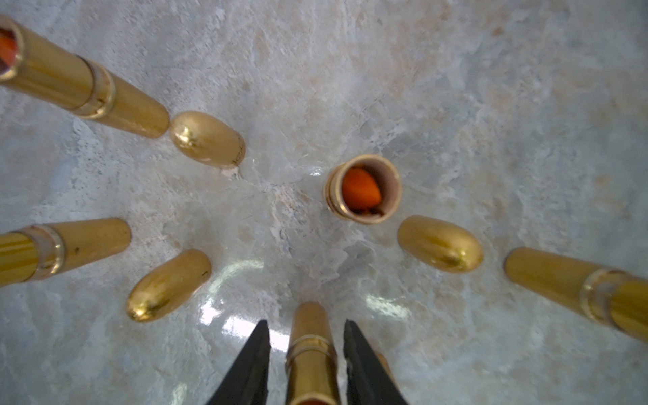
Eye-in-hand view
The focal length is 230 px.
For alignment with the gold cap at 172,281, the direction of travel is left.
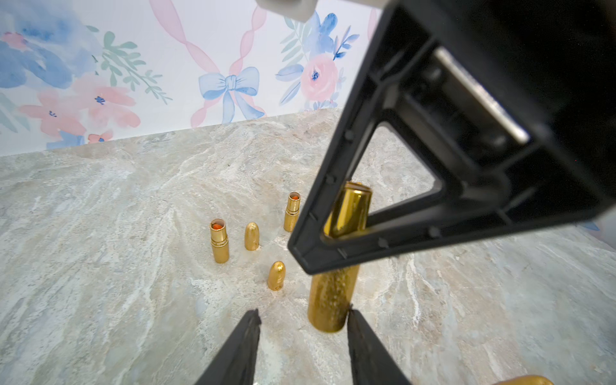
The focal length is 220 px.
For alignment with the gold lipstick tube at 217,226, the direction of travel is left.
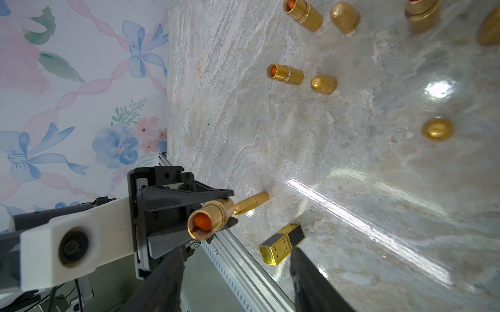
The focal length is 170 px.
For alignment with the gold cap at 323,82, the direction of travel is right.
